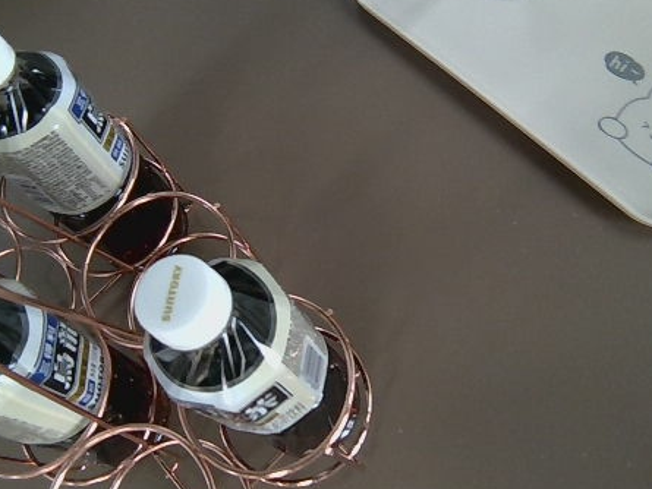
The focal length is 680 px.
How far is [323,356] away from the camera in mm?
315

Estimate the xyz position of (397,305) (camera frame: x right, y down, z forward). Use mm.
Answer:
(46, 39, 434)

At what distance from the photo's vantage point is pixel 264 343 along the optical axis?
0.863ft

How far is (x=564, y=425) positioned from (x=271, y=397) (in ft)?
0.65

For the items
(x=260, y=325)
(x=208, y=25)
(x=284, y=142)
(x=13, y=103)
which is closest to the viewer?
(x=260, y=325)

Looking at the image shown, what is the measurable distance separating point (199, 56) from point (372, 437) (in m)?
0.32

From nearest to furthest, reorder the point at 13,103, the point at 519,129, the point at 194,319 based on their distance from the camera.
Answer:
the point at 194,319 < the point at 13,103 < the point at 519,129

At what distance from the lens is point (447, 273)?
1.417 ft

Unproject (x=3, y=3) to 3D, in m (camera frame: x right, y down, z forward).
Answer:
(-0.288, -0.215, 0.603)

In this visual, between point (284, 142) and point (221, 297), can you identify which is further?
point (284, 142)

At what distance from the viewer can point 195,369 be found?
0.26 m

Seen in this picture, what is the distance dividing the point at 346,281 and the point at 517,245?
0.11m

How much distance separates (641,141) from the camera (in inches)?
16.75

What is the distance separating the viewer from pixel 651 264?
403 millimetres

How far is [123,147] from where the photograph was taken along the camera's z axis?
378 millimetres

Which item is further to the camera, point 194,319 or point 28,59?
point 28,59

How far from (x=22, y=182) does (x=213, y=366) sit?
0.538ft

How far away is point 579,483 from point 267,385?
0.693 feet

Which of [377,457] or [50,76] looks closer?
[50,76]

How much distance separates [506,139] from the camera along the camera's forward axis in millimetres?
450

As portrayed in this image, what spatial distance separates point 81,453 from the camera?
339mm

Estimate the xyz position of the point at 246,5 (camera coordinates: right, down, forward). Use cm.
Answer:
(-6.3, -19.0, 53.6)

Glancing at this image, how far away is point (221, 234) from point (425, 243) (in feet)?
0.47
